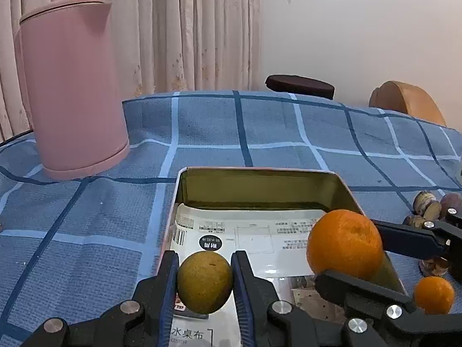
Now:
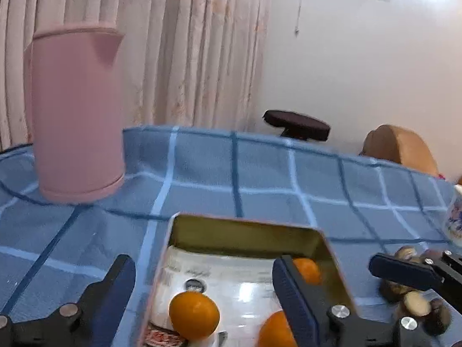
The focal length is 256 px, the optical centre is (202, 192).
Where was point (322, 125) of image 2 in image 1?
[326, 85]
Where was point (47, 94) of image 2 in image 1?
[40, 73]
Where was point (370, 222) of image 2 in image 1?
[385, 171]
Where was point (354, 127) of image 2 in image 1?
[358, 88]
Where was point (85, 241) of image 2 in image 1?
[93, 212]
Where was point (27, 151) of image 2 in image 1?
[28, 138]
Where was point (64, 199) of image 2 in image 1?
[69, 175]
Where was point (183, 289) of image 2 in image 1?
[198, 247]
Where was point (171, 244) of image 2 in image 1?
[180, 202]
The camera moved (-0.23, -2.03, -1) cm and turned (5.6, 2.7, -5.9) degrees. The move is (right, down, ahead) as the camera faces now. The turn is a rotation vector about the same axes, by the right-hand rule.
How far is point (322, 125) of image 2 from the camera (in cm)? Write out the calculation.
In image 1: (326, 85)
Lens distortion: too large to triangulate
Depth ≈ 201.1 cm
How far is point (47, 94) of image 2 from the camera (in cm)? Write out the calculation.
In image 1: (40, 73)
Lens distortion: too large to triangulate
Depth ≈ 24.4 cm
